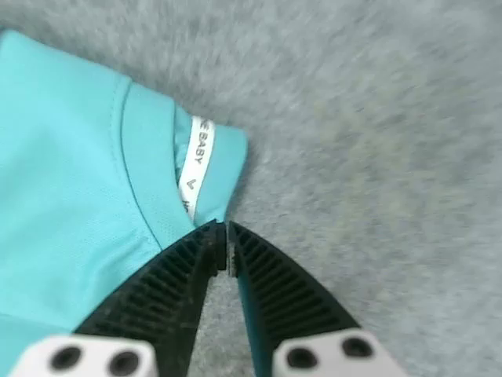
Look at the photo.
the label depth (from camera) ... 6 inches
